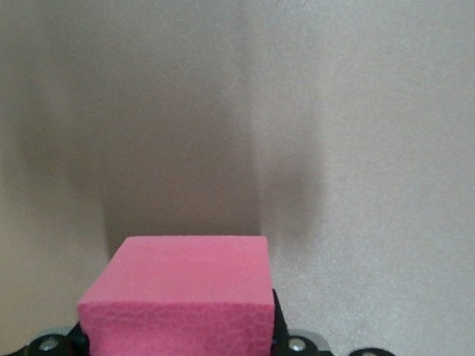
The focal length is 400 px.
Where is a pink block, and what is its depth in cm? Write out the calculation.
Pixel: (176, 316)
Edges: (82, 325), (272, 325)
Size in the image = 272 − 82 = 190 px
Actual size ≈ 5.5 cm
Depth = focal length × actual size ÷ size in the image = 400 × 5.5 ÷ 190 = 11.6 cm
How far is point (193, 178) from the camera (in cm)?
18.1
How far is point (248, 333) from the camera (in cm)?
11.4
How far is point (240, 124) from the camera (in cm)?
17.6
